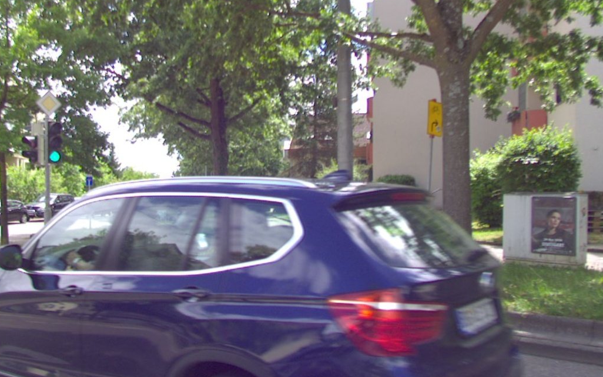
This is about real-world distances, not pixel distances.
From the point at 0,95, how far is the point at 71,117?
322cm

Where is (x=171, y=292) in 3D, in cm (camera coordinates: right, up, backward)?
(-218, -170, -964)

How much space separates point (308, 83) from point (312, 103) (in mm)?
2145

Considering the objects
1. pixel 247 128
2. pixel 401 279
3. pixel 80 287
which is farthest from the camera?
pixel 247 128

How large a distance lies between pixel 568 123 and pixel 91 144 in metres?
14.8

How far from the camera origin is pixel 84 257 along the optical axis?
16.1m

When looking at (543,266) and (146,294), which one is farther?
(146,294)

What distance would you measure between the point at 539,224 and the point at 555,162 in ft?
48.6

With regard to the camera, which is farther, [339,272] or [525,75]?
[525,75]

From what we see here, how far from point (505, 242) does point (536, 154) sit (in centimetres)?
1488

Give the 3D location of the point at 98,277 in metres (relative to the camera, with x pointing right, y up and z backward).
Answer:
(-3.80, -1.63, -10.54)

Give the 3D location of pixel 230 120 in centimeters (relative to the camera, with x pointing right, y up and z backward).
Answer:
(-317, 289, -2573)

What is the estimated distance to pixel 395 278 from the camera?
3943 mm

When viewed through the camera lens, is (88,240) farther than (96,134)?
Yes

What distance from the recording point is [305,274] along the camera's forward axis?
4400 millimetres

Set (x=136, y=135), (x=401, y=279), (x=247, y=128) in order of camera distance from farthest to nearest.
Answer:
(x=136, y=135) > (x=247, y=128) > (x=401, y=279)

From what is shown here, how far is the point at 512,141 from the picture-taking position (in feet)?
91.0

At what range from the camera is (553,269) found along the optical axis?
2096mm

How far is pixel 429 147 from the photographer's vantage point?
28.3 meters

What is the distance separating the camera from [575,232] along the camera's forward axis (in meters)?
3.29

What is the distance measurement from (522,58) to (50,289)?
10.3 metres

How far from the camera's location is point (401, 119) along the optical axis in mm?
28503

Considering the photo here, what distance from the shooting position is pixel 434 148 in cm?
2824
